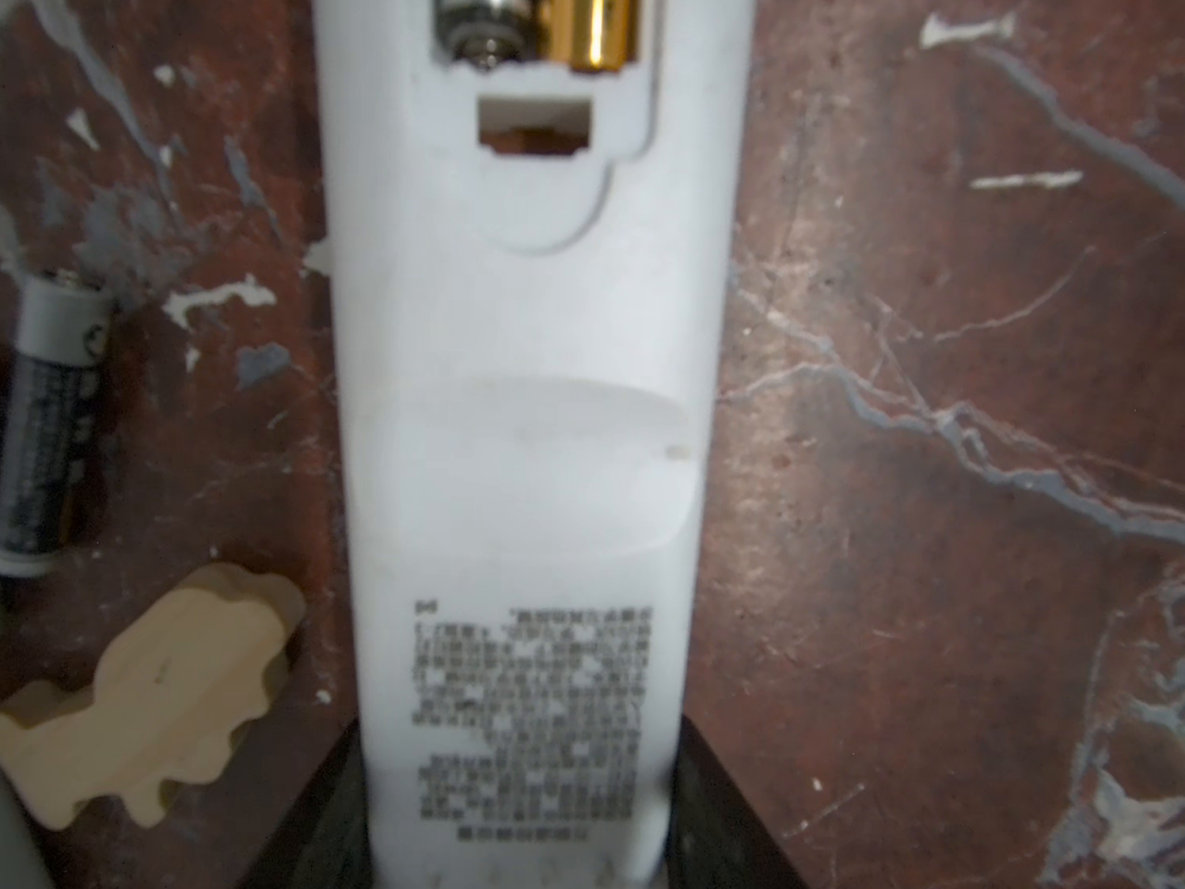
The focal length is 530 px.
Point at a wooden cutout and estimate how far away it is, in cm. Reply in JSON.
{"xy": [191, 674], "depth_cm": 8.4}
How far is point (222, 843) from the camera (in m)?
0.10
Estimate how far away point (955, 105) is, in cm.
7.4
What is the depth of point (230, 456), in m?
0.09
